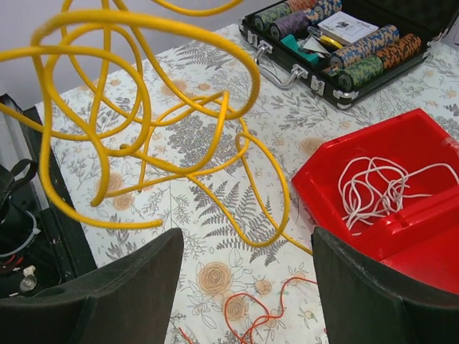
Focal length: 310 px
By how much, and which way, is the red tray at [441, 240] off to the side of the gripper (mm)? Reply in plain English.
Answer:
I'd say 230 millimeters right.
Report the distance the red tray at [441, 240] lies ahead of the fingertips along the gripper's heading. (Unit: mm) Reply in plain English.
Answer:
Around 115 millimeters to go.
